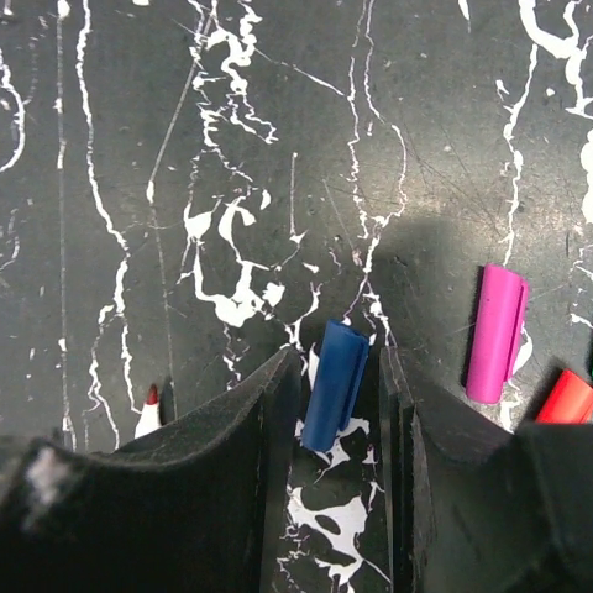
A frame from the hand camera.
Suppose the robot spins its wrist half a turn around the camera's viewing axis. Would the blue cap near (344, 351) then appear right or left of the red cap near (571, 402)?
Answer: right
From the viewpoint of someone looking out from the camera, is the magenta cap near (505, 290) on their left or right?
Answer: right
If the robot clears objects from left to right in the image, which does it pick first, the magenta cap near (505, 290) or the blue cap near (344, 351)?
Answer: the blue cap
